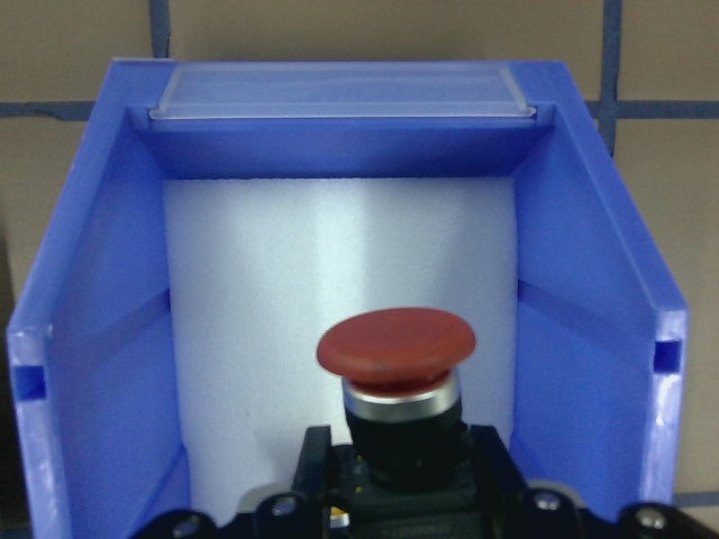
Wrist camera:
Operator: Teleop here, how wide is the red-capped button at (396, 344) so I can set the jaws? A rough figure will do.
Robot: 4 cm
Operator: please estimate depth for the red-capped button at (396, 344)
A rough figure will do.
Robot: 14 cm
